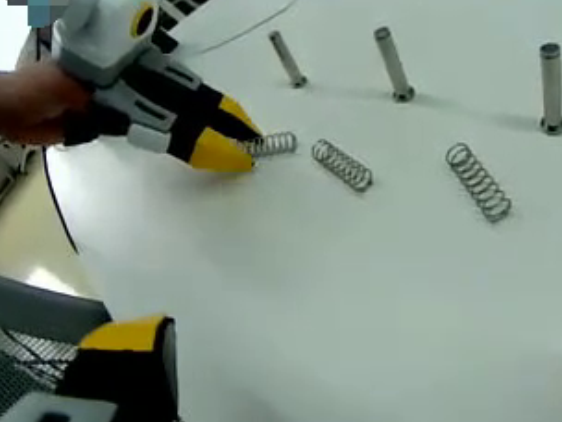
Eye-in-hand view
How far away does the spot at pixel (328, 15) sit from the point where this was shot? about 43.5cm
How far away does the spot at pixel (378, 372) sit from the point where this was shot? about 16.8cm
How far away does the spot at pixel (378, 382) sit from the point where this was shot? about 16.5cm
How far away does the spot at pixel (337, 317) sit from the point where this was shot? about 19.6cm
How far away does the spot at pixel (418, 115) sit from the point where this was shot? about 25.2cm
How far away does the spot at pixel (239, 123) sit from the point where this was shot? about 31.3cm
